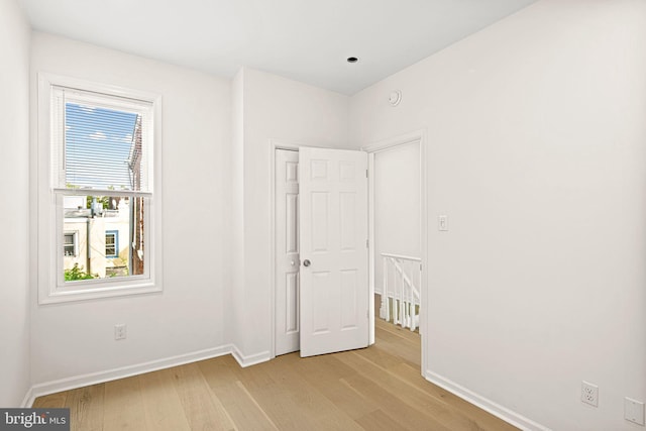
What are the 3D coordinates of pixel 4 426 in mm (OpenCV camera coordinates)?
(-1676, 1110, 1786)

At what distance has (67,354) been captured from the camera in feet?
8.43

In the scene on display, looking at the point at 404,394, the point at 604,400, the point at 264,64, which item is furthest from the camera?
the point at 264,64

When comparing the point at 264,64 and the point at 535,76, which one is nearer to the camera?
the point at 535,76

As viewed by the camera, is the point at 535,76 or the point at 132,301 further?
the point at 132,301

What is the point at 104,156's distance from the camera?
2.81m

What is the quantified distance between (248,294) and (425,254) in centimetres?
159

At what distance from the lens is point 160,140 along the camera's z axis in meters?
2.96

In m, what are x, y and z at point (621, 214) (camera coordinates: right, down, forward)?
(1.54, -0.01, 1.75)

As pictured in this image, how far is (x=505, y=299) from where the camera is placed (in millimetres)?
2262

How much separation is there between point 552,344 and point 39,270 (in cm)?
346

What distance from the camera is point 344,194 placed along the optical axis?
3393mm

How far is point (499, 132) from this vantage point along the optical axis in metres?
2.30

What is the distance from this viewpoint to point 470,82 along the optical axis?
2.48 m

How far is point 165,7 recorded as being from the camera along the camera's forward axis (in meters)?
2.21

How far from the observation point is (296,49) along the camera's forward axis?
2.75 metres

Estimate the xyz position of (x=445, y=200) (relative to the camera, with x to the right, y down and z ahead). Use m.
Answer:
(0.96, -0.12, 2.65)

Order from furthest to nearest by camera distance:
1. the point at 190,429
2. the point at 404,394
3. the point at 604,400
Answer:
1. the point at 404,394
2. the point at 190,429
3. the point at 604,400

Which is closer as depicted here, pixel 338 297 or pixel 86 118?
pixel 86 118

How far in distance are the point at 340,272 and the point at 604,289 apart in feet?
6.78

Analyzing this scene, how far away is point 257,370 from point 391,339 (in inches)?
60.1

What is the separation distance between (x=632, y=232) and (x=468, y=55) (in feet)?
5.15

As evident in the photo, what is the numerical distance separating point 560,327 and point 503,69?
5.49 feet
